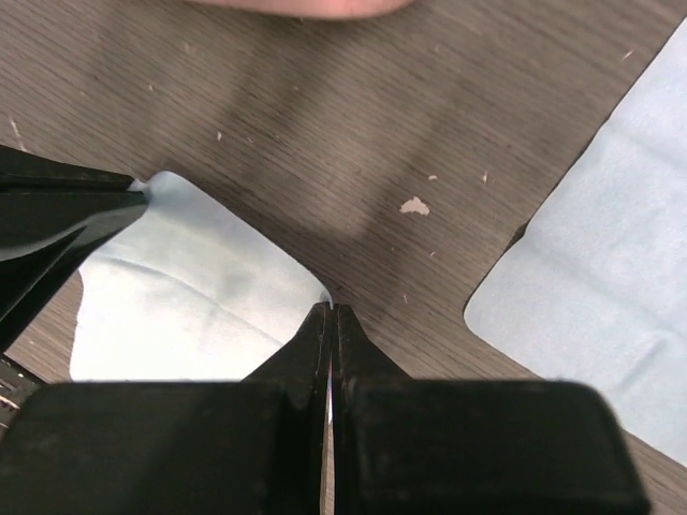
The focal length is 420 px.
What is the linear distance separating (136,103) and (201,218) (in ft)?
0.176

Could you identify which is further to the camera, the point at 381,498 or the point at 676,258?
the point at 676,258

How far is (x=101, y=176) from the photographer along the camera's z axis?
0.148 m

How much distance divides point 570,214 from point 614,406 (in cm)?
8.1

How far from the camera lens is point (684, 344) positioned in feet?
0.507

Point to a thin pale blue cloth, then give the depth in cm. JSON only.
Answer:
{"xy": [193, 290], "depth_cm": 19.4}

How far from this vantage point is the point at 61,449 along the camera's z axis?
0.101 ft

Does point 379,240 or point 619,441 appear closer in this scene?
point 619,441

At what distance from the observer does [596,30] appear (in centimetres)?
13.3

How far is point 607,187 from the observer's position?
0.145 m

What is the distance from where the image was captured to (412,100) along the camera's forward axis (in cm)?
15.0

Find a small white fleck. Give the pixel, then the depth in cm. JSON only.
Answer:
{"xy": [413, 206], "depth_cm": 16.1}

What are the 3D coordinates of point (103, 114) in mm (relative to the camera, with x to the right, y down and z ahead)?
(-100, -63, 178)

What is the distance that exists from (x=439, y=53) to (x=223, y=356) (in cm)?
15.8

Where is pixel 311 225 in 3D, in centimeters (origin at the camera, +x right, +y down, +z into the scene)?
(-1.1, -1.5, 17.2)

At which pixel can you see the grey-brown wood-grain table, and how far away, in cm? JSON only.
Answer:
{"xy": [322, 118], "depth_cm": 15.9}

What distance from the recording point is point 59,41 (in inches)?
6.78

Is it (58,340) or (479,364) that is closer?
(479,364)

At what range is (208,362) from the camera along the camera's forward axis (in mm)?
205

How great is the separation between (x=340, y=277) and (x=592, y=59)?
11.6 centimetres
